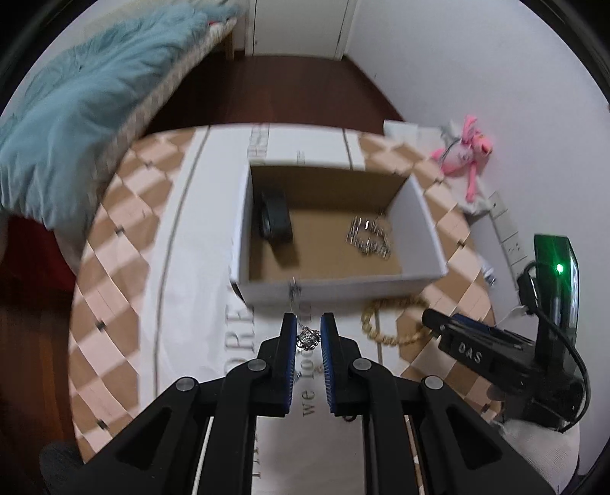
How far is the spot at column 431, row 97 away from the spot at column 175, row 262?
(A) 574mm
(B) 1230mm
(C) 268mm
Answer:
(B)
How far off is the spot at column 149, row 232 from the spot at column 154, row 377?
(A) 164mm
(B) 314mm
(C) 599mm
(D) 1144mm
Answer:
(A)
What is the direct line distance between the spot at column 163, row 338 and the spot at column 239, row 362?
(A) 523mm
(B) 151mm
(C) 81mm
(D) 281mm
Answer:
(C)
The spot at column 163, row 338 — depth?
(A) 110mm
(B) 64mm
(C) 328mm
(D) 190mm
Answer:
(D)
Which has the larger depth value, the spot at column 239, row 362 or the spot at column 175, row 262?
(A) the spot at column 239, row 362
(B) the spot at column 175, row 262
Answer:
(B)
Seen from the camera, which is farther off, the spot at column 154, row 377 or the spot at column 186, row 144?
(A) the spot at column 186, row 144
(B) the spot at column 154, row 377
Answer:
(A)
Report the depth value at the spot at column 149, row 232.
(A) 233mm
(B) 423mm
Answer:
(A)
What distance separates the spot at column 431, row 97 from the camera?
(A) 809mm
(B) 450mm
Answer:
(A)
